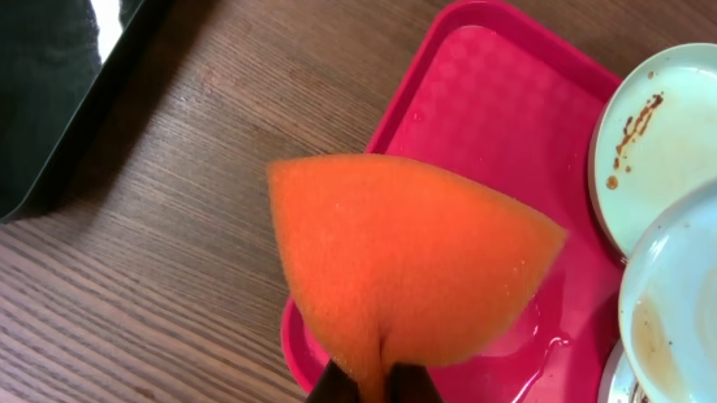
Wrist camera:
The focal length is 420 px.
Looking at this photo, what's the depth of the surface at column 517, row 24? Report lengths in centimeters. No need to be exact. 31 cm
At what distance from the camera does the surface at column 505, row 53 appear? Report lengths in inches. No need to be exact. 12 in
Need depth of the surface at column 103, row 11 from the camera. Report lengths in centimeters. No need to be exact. 27 cm
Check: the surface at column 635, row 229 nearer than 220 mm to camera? Nope
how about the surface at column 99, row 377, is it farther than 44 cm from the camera Nope
